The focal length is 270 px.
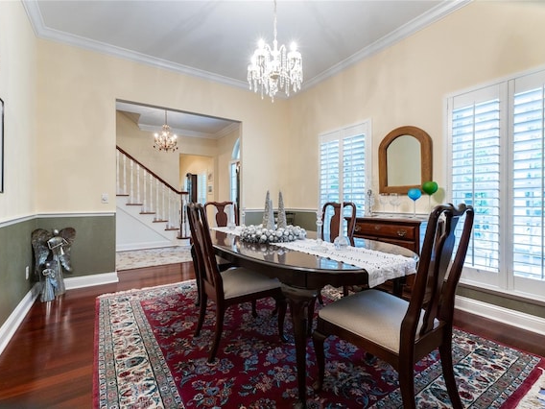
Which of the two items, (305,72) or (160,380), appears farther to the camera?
(305,72)

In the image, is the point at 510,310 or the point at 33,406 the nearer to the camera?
the point at 33,406

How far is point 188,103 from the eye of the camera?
4.15 metres

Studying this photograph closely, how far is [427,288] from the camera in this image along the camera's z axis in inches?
47.0

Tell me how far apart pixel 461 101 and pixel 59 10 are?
4.22 metres

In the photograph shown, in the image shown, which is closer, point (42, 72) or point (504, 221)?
point (504, 221)

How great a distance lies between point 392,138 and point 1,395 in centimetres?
388

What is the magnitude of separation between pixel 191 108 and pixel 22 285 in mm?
2954

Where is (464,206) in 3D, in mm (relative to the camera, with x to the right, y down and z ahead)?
(836, 10, 1156)

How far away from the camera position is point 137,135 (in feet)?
22.8

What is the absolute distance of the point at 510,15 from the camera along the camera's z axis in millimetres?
2309

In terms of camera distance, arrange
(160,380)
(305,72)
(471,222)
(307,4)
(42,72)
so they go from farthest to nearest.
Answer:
(305,72) > (42,72) > (307,4) > (160,380) > (471,222)

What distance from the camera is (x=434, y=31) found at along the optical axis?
2.87 metres

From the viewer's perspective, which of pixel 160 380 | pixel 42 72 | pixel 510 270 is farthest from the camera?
pixel 42 72

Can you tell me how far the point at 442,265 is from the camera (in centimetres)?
117

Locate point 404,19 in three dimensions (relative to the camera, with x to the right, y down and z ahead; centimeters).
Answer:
(146, -204, 295)

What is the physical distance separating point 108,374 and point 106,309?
1152 millimetres

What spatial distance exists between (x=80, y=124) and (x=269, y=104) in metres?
2.92

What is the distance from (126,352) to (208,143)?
6.93 metres

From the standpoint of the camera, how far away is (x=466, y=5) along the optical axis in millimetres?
2582

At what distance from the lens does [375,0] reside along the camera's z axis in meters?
2.65

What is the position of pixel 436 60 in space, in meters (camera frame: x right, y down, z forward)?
(1.76, -1.54, 2.87)

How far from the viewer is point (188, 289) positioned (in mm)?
3197
